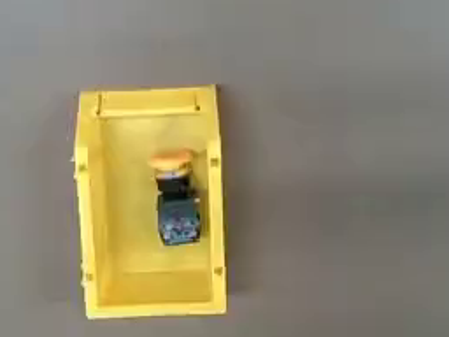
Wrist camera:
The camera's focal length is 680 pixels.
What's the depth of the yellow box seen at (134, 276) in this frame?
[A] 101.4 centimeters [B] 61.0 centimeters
B
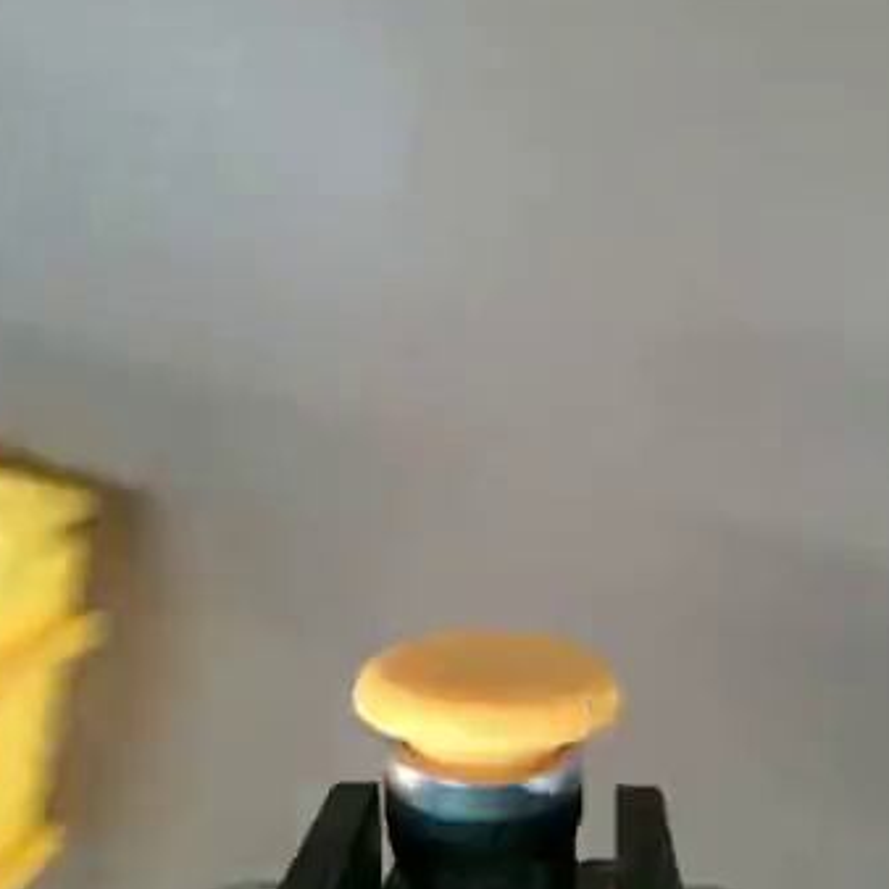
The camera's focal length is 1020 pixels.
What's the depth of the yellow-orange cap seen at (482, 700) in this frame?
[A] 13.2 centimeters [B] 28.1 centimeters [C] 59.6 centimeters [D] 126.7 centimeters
A
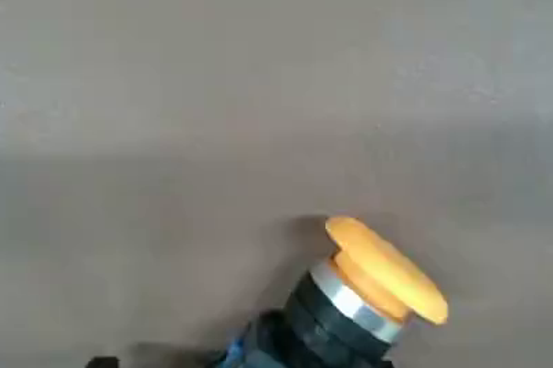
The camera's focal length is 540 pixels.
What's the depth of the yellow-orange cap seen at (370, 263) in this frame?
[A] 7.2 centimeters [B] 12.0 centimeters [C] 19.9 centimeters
B
